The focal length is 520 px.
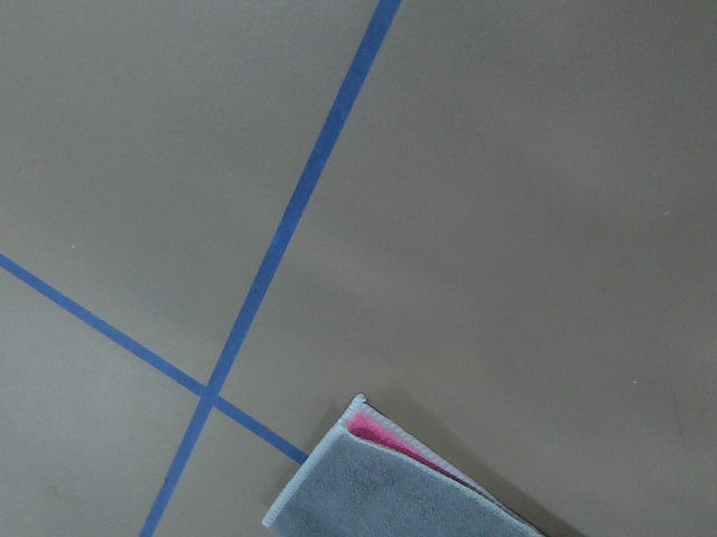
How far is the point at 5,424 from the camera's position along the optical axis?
42.5cm

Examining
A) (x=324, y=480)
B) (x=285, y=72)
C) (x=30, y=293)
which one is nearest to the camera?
(x=285, y=72)

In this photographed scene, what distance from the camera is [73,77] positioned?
0.32 m

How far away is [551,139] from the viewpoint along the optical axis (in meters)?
0.25

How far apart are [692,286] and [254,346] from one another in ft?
0.81

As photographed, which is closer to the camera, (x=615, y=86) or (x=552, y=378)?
(x=615, y=86)

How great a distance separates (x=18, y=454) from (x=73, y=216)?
9.09 inches

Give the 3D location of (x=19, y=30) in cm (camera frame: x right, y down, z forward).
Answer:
(-21.0, -14.6, 31.7)

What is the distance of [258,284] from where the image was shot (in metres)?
0.32

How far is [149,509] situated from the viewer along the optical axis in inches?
15.87

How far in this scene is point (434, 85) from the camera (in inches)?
10.12

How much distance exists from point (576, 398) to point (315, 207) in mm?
178

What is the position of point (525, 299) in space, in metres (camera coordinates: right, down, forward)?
(0.088, 0.017, 0.273)

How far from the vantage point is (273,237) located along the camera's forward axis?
1.003ft

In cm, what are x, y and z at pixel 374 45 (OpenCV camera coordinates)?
(0.8, -11.1, 26.0)

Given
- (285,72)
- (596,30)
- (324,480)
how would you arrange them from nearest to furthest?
(596,30) < (285,72) < (324,480)

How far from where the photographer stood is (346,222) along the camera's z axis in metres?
0.29

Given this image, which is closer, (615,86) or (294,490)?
(615,86)

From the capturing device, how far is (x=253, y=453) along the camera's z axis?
14.00 inches

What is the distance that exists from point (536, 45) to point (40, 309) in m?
0.37

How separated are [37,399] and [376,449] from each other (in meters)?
0.28

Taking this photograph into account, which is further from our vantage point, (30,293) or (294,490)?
(30,293)
